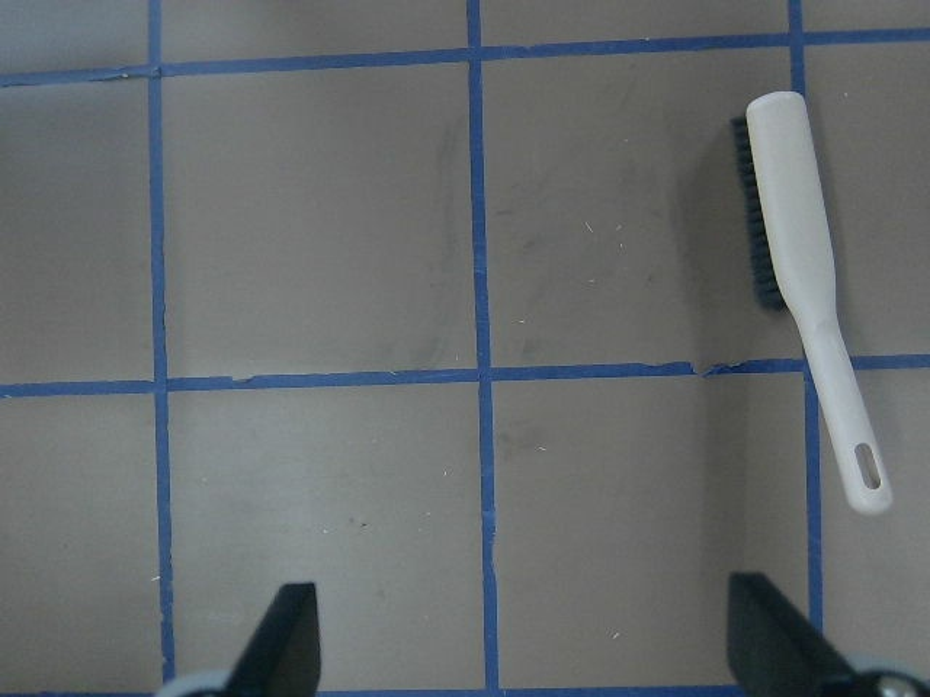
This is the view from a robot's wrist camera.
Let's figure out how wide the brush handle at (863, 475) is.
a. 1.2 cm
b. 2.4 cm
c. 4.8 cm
b
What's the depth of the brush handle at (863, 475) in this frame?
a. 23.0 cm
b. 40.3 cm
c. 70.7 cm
b
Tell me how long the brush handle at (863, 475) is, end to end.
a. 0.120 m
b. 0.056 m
a
